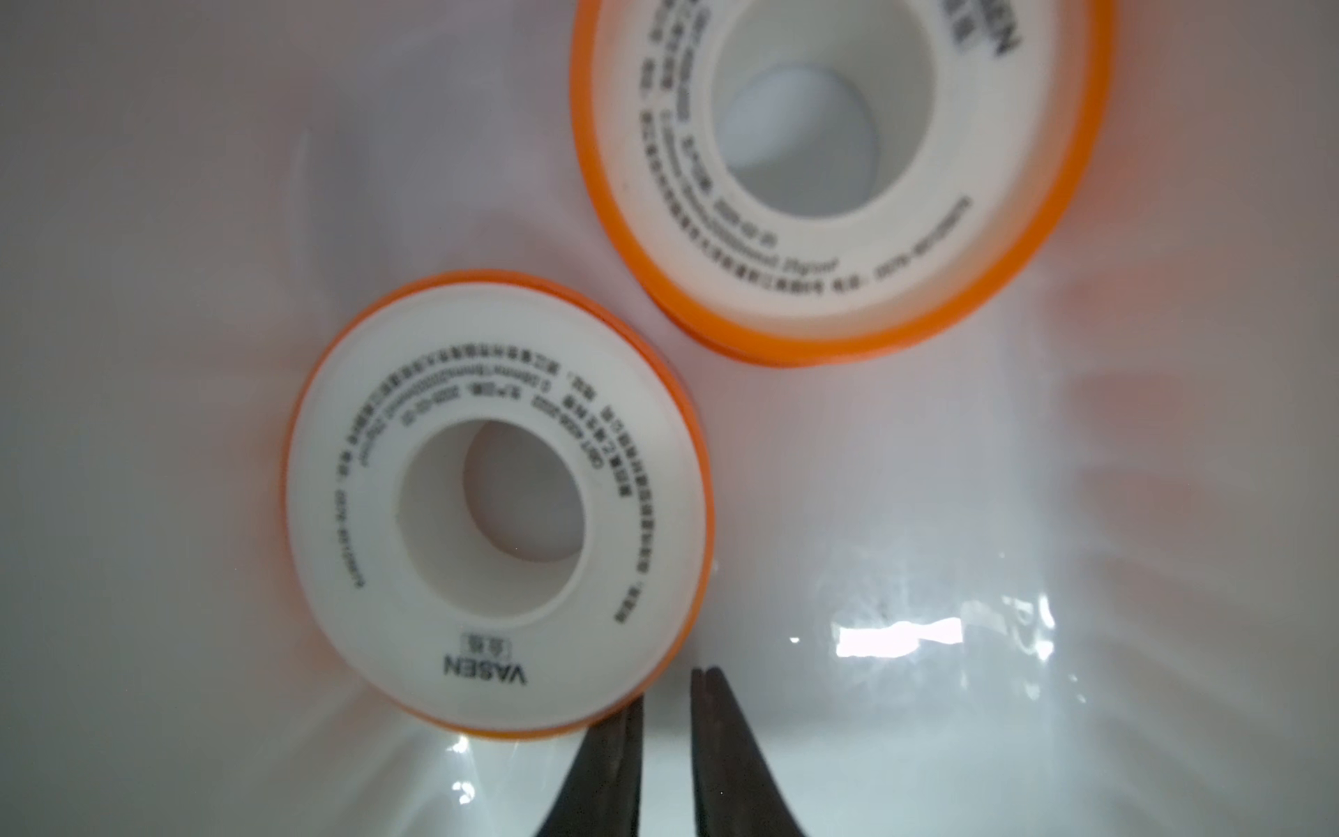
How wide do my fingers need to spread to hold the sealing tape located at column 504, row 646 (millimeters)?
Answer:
65 millimeters
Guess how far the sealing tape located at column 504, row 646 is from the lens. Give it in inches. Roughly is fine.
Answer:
3 inches
